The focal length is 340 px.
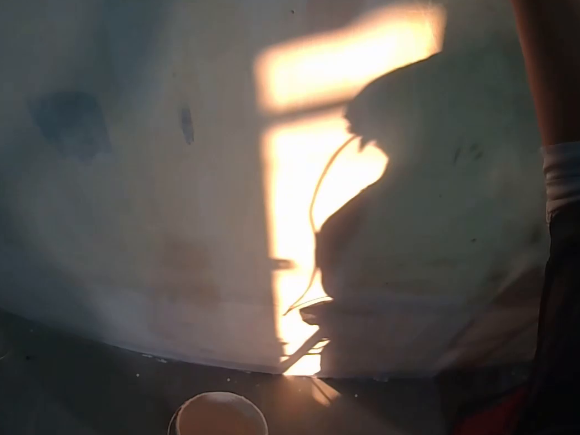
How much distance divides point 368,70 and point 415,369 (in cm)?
129.9

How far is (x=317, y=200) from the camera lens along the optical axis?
0.690m

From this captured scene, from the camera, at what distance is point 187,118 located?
22.23 inches

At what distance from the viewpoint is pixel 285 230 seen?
2.501ft

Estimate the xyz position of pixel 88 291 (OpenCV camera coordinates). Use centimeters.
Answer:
(-68.8, 25.9, 101.0)

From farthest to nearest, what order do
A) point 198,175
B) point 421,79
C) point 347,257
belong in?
point 347,257, point 198,175, point 421,79

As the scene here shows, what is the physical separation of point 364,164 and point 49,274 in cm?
107.9

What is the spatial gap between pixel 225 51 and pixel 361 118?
0.798ft

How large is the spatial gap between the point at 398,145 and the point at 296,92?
0.206 meters

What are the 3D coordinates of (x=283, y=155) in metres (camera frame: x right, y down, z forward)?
(-0.012, -0.112, 0.613)

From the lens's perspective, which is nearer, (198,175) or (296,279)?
(198,175)

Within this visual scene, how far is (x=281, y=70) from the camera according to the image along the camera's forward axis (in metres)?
0.492

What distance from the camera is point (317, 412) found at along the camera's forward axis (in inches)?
53.64

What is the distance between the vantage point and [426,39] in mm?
428

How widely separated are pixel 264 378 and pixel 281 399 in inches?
5.31

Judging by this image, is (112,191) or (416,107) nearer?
(416,107)

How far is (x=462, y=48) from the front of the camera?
1.430 ft

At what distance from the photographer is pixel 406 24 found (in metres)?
0.416

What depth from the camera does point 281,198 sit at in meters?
0.689

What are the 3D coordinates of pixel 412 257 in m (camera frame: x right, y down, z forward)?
(0.298, 0.096, 0.791)

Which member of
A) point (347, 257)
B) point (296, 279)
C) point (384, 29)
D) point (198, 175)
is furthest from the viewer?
point (296, 279)

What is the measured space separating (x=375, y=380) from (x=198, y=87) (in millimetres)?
1450

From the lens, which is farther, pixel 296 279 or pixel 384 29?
pixel 296 279
